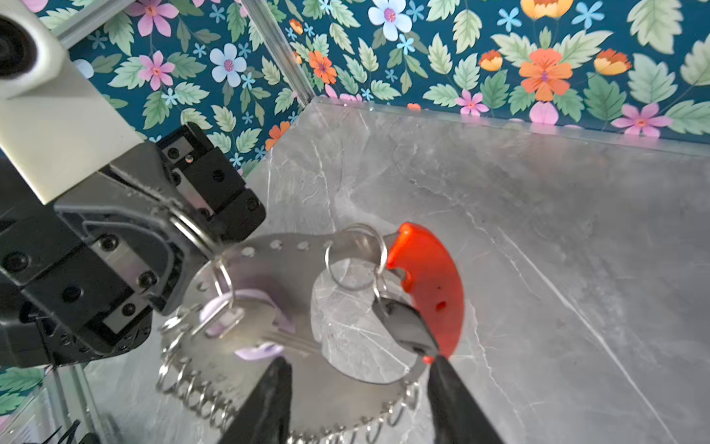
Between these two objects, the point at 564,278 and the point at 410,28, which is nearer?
the point at 564,278

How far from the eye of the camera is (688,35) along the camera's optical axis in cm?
34.1

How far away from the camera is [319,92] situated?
34.02 inches

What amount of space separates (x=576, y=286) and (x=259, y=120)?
0.746 meters

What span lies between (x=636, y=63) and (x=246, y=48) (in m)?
0.741

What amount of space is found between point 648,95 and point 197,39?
79.4cm

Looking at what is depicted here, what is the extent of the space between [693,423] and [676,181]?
0.248 m

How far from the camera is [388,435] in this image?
38.4 cm

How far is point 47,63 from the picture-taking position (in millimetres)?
127

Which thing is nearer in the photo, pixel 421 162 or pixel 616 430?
pixel 616 430

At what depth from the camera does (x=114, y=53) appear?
0.584 metres

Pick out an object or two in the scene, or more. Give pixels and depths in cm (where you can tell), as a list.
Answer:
- key [403, 325]
- keyring [382, 267]
- table [576, 257]: 39.6 cm

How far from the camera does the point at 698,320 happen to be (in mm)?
324

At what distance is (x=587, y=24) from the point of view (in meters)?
0.389

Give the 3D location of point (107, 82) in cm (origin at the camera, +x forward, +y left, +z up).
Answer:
(59.2, 46.0, 24.4)

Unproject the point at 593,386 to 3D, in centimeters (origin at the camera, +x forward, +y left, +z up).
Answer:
(33.3, -23.0, -14.6)

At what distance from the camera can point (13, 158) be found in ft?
0.468

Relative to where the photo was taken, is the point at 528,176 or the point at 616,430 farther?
the point at 528,176
